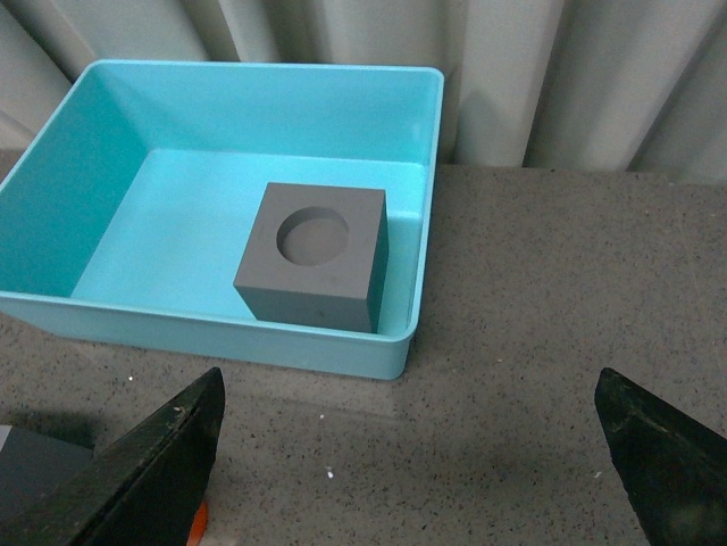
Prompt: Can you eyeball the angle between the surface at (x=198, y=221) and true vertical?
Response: 89°

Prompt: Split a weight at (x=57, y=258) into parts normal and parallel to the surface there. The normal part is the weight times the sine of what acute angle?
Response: 2°

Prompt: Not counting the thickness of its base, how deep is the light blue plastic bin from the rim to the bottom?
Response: 3.9 inches

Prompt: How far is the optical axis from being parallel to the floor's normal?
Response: 32°

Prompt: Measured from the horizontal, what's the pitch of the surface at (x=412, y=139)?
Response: 89°

